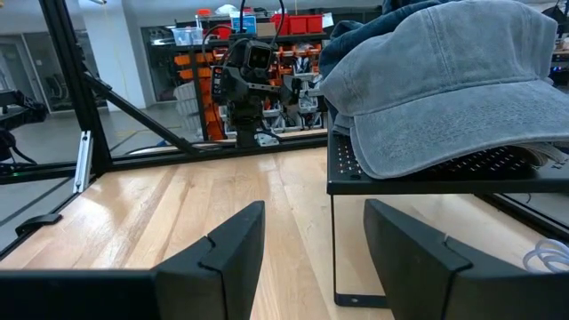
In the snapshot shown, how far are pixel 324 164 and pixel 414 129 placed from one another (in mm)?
454

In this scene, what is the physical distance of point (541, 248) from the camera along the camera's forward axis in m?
0.345

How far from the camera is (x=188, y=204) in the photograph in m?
0.531

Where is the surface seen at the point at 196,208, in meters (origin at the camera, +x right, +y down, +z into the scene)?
(-0.157, 0.082, 0.510)

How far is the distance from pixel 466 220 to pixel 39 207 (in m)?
0.769

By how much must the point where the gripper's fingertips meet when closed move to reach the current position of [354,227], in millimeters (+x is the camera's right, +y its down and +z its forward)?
(90, 76, 313)

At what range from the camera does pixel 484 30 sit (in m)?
0.235

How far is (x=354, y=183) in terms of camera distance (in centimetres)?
24.4

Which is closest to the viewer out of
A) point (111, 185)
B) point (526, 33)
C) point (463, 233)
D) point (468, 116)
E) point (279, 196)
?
point (468, 116)

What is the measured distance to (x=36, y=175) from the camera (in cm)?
71.0

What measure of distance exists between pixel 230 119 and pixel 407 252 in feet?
2.251

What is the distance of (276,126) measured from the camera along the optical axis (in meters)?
2.543

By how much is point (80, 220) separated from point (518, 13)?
0.658 meters

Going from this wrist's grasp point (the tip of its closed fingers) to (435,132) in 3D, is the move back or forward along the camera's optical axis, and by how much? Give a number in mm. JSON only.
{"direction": "forward", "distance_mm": 91}

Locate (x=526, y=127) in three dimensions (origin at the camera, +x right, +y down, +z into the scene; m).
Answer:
(0.145, -0.021, 0.171)

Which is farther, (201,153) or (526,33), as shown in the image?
(201,153)

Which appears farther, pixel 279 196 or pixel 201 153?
pixel 201 153

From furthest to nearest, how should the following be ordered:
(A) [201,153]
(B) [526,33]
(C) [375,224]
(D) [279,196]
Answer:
(A) [201,153], (D) [279,196], (B) [526,33], (C) [375,224]

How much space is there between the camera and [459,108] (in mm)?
203

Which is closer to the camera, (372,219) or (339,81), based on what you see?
(372,219)

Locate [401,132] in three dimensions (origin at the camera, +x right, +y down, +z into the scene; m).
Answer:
(0.091, -0.023, 0.225)

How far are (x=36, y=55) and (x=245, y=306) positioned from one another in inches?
249.90

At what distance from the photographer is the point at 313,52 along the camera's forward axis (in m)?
2.394

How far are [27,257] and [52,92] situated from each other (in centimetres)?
586.6

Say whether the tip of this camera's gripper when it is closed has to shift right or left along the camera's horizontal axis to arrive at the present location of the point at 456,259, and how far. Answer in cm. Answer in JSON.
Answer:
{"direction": "right", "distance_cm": 2.7}

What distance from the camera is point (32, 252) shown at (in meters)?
0.419

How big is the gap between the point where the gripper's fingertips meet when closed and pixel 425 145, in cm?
12.8
